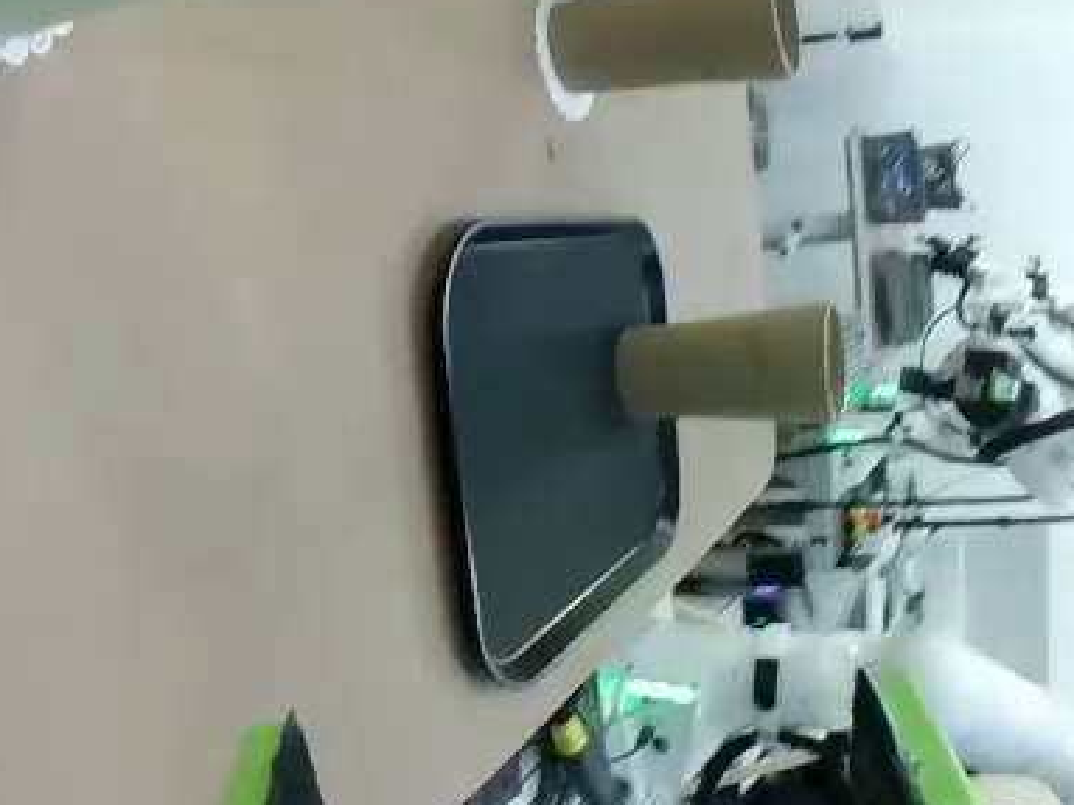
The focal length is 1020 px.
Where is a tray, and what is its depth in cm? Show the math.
Location: (565, 483)
Edge pixels: (540, 223), (574, 637)
Apparent span = √((574 - 540)² + (637 - 223)²) = 415 px
Physical span ≈ 26.3 cm
Distance = focal length · physical span / apparent span = 1020 · 26.3 / 415 = 64.6 cm
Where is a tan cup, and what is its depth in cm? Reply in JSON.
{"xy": [719, 21], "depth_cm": 63.4}
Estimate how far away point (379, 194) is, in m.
0.477
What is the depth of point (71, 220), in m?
0.303
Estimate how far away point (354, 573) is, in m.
0.443
